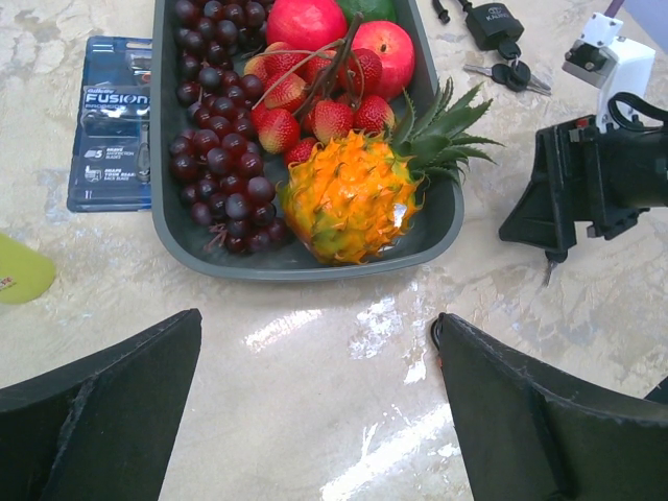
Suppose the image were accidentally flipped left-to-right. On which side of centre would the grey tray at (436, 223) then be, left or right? left
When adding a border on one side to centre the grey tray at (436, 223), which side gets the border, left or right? right
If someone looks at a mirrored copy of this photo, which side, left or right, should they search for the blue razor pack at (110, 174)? right
